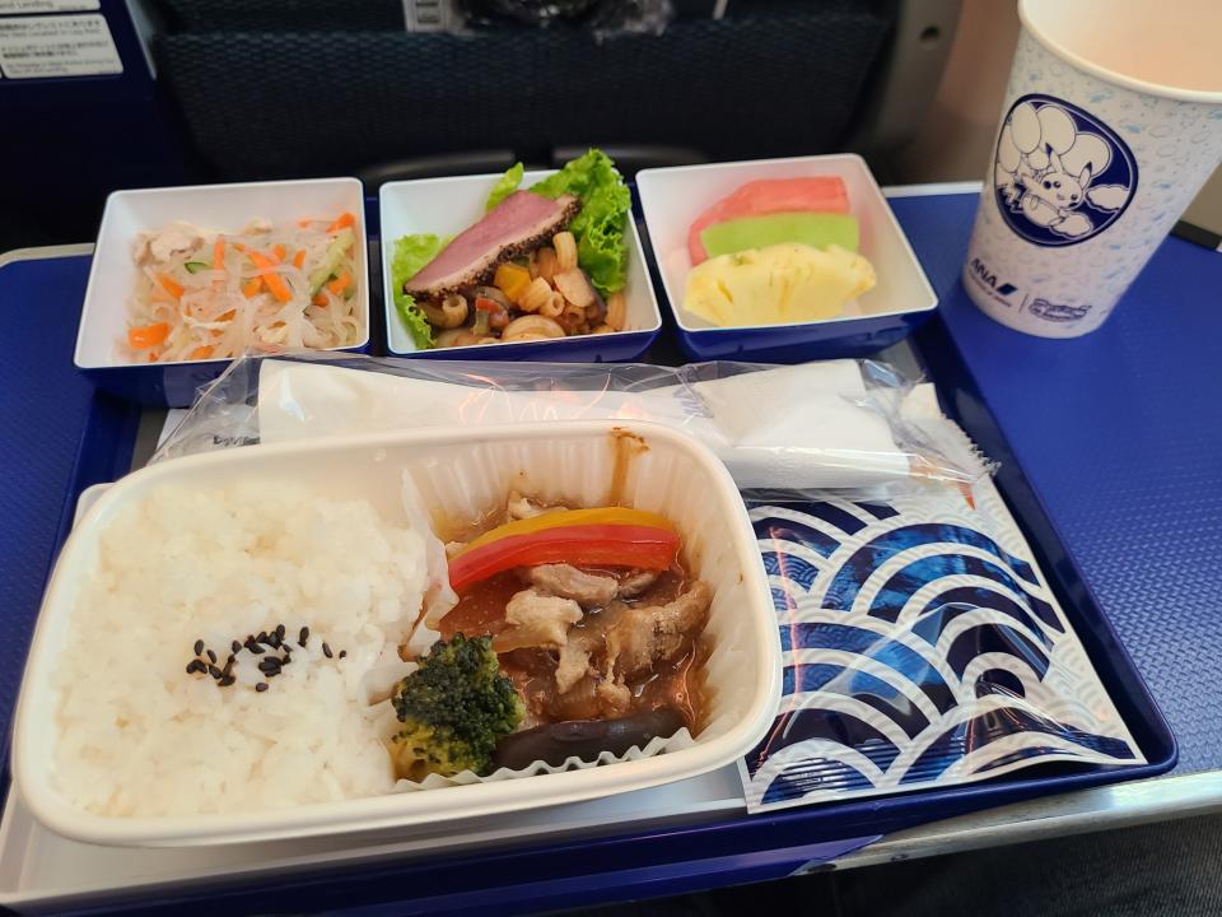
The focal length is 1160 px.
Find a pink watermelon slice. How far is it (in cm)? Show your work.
Pixel: (770, 204)
Endpoints: (688, 231), (843, 182)
Size in the image = sqrt((843 - 688)**2 + (231 - 182)**2) = 163 px
Actual size ~ 5.3 cm
Depth = focal length * actual size / size in the image = 1160 * 5.3 / 163 = 37.7 cm
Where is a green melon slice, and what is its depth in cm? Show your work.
Pixel: (780, 232)
Endpoints: (700, 237), (857, 228)
Size in the image = sqrt((857 - 700)**2 + (237 - 228)**2) = 157 px
Actual size ~ 5.0 cm
Depth = focal length * actual size / size in the image = 1160 * 5.0 / 157 = 36.9 cm
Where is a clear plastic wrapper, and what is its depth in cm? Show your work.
Pixel: (689, 399)
Endpoints: (205, 392), (988, 469)
Size in the image = sqrt((988 - 205)**2 + (469 - 392)**2) = 787 px
Actual size ~ 21.5 cm
Depth = focal length * actual size / size in the image = 1160 * 21.5 / 787 = 31.7 cm
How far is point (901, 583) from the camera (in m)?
0.306
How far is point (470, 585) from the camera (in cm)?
28.5
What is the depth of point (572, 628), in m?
0.281
